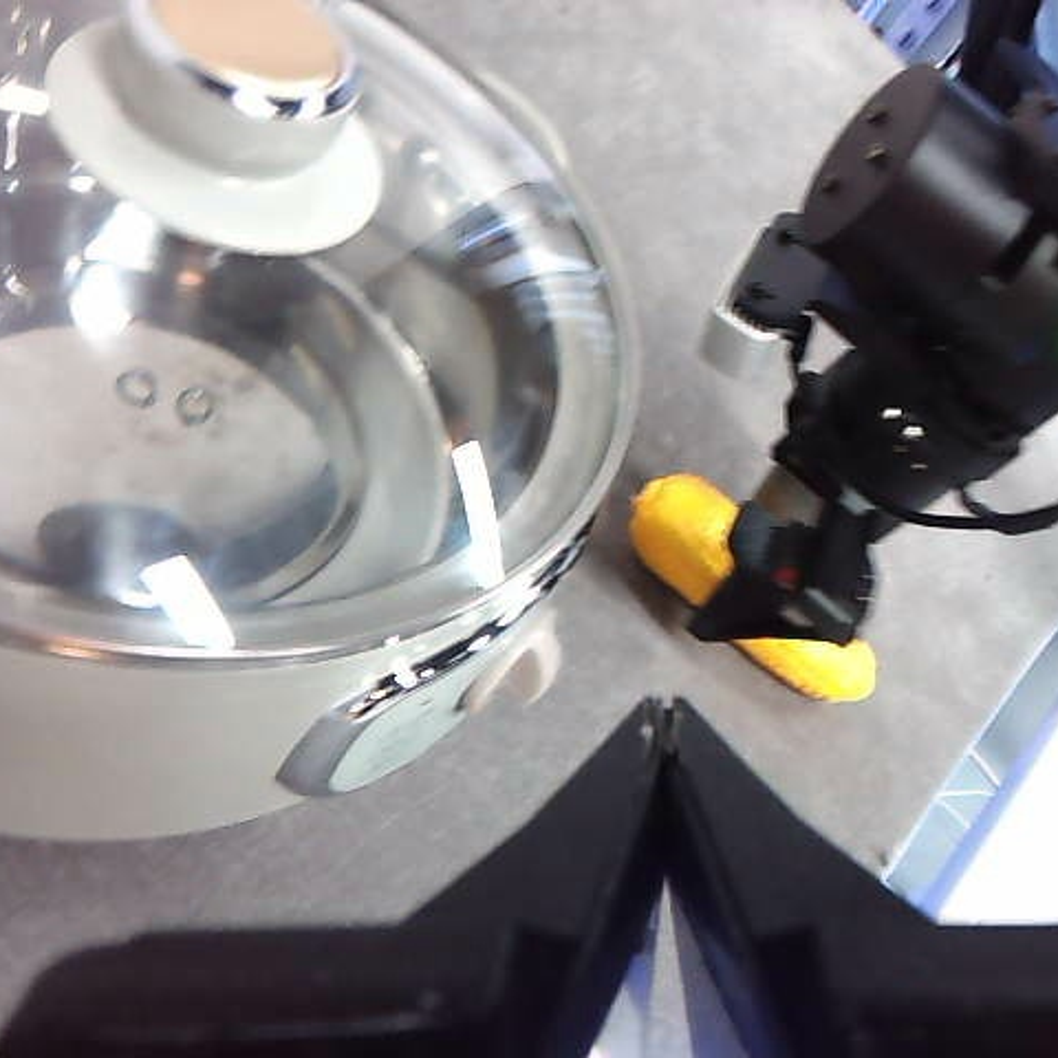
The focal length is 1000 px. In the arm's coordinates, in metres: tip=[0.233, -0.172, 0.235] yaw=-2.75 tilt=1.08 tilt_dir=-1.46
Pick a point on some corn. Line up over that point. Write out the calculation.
Corn: pixel (686, 541)
Going straight down, the gripper lands at: (303, 1044)
Error right in the picture ≈ 0.108 m
Error up in the picture ≈ 0.194 m
Picture right, in the arm's axes = (cos(yaw), sin(yaw)) = (cos(-2.75), sin(-2.75)) = (-0.924, -0.382)
Picture up, in the arm's axes = (-sin(yaw), cos(yaw)) = (0.382, -0.924)
Move = error right · picture right + error up · picture up = 0.108 · (-0.924, -0.382) + 0.194 · (0.382, -0.924) = (-0.026, -0.221) m
Target = tip + move = (0.233, -0.172) + (-0.026, -0.221) = (0.207, -0.393) m
Length of the move = √((-0.026)² + (-0.221)²) = 0.223 m
Already lined up (within 0.02 m)? 0.223 ≥ 0.02, so no
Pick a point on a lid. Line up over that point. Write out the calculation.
Lid: pixel (272, 422)
Going straight down, the gripper lands at: (303, 1044)
Error right in the picture ≈ -0.060 m
Error up in the picture ≈ 0.188 m
Picture right, in the arm's axes = (cos(yaw), sin(yaw)) = (cos(-2.75), sin(-2.75)) = (-0.924, -0.382)
Picture up, in the arm's axes = (-sin(yaw), cos(yaw)) = (0.382, -0.924)
Move = error right · picture right + error up · picture up = -0.060 · (-0.924, -0.382) + 0.188 · (0.382, -0.924) = (0.127, -0.151) m
Target = tip + move = (0.233, -0.172) + (0.127, -0.151) = (0.360, -0.323) m
Length of the move = √(0.127² + (-0.151)²) = 0.197 m
Already lined up (within 0.02 m)? 0.197 ≥ 0.02, so no
